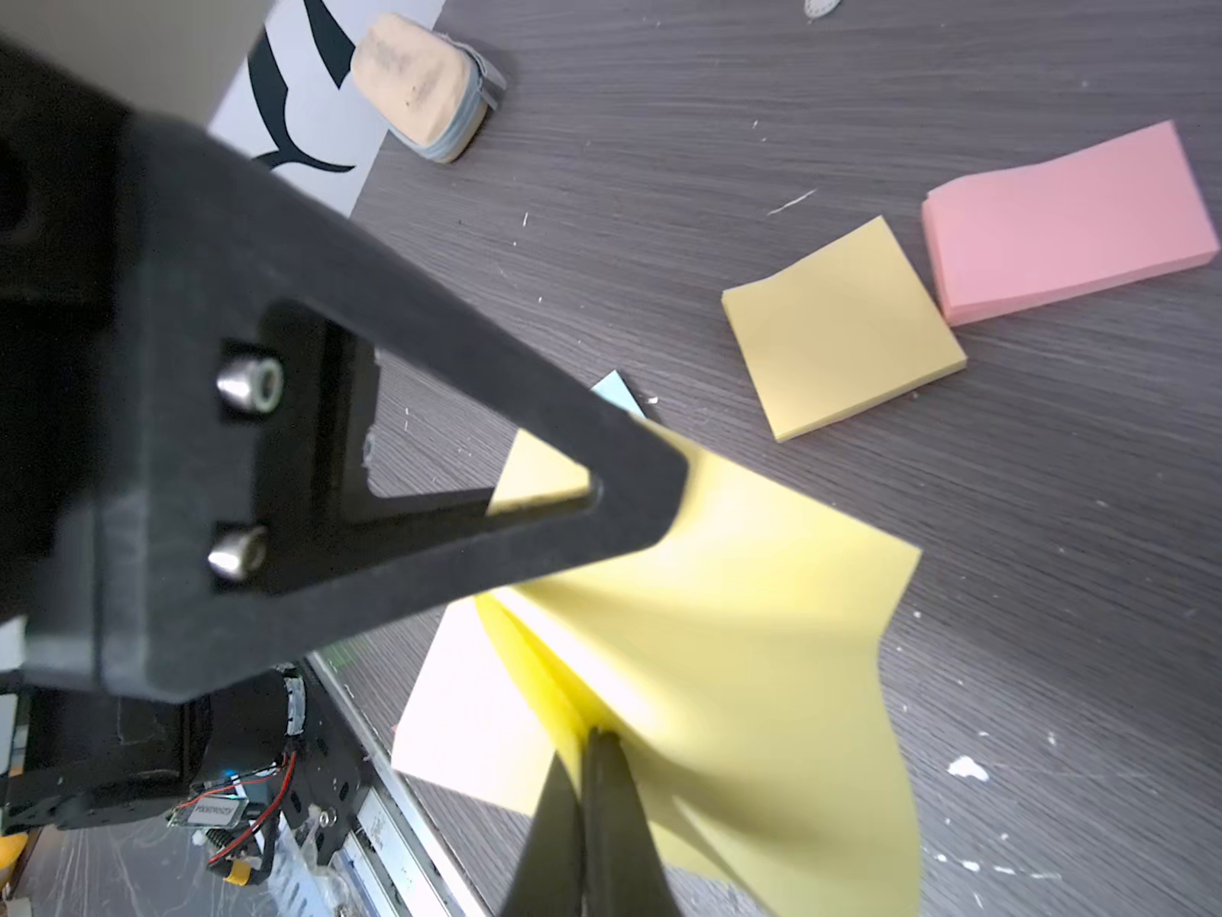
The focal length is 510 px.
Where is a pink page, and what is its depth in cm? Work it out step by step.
Location: (1078, 224)
Opposite edges: (1049, 161), (1085, 292)
Size in the image = sqrt((1085 - 1049)**2 + (292 - 161)**2) = 136 px
Actual size ~ 5.0 cm
Distance from the camera = focal length * actual size / size in the image = 510 * 5.0 / 136 = 18.8 cm
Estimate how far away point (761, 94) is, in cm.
28.5
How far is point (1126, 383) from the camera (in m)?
0.179
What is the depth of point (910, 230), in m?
0.228
